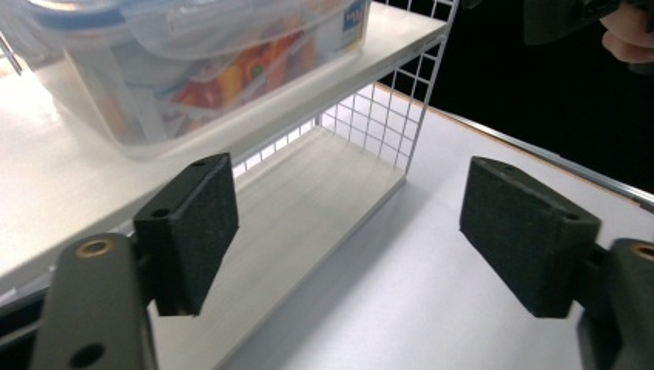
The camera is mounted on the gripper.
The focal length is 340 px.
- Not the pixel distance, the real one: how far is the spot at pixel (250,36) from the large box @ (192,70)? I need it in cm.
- 3.3 cm
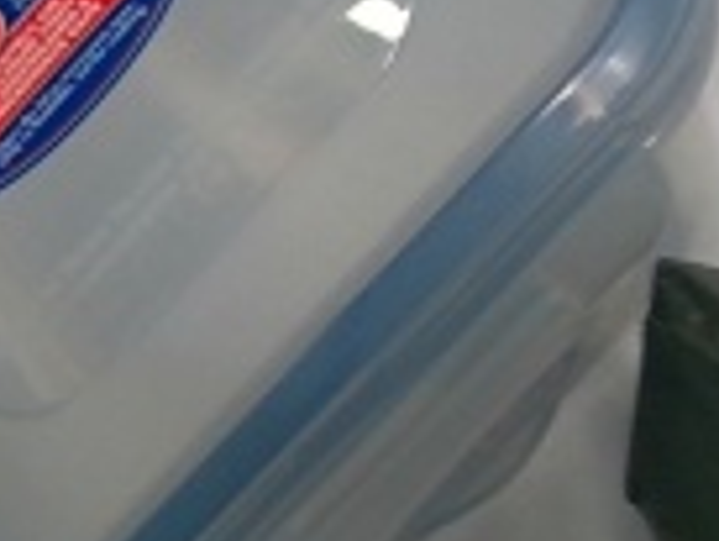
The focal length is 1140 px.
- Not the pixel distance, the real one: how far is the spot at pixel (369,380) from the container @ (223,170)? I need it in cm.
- 2.2 cm
